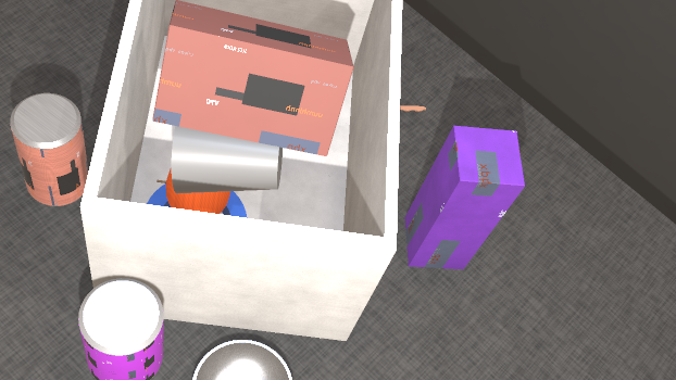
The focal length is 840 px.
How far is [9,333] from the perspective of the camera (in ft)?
2.727

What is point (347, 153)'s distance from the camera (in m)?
1.011

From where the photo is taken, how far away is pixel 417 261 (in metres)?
0.940

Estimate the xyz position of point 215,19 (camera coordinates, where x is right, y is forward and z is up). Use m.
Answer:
(-0.109, 0.756, 0.152)

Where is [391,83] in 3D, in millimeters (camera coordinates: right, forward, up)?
(51, 797, 101)

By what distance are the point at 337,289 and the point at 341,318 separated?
0.230ft

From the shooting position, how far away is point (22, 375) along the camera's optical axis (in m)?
0.813

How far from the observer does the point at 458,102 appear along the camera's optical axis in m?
1.086

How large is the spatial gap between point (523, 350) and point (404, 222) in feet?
0.642

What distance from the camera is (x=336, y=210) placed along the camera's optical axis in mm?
969

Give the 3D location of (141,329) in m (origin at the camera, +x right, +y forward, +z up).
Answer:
(-0.174, 0.745, -0.124)

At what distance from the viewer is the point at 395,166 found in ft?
2.458

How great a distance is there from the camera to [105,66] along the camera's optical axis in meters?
1.014

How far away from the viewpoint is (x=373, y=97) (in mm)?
880

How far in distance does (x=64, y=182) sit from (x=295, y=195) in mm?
253

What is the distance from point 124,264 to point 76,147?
0.151 metres
